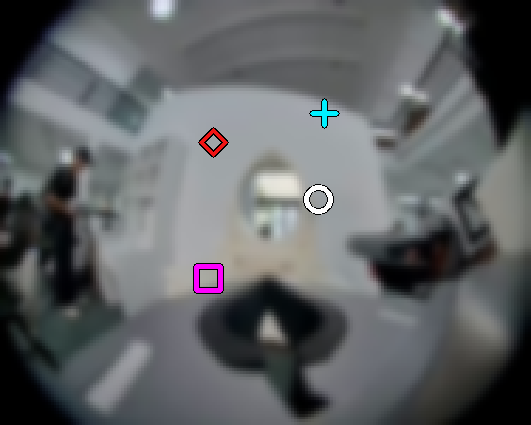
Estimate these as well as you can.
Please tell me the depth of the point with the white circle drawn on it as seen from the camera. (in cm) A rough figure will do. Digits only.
81
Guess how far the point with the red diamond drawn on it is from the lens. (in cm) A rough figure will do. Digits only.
107
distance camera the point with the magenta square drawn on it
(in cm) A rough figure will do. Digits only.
54
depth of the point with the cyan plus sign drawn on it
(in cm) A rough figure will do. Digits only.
88
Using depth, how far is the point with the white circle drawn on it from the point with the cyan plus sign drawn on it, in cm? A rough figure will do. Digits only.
81
